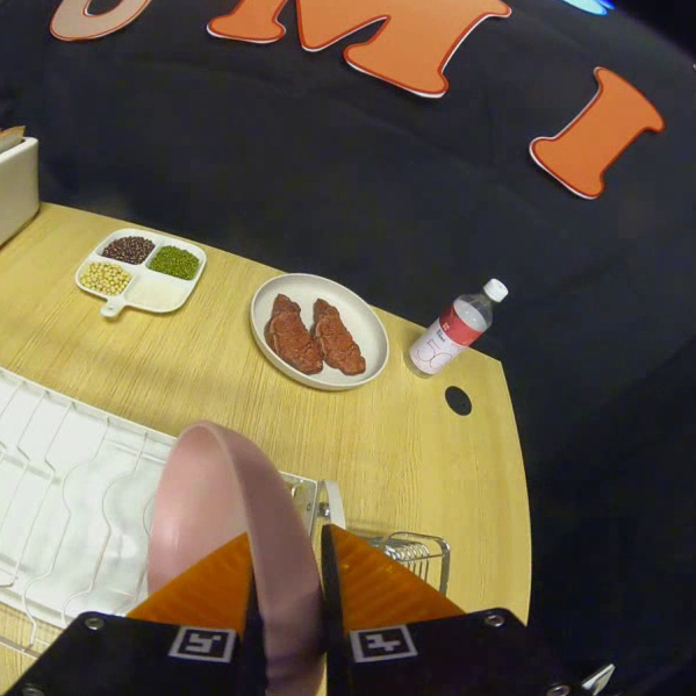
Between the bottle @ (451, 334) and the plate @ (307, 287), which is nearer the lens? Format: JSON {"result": "bottle"}
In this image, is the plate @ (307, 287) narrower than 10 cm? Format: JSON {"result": false}
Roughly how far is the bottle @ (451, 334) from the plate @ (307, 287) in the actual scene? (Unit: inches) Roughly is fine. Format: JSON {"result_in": 9}
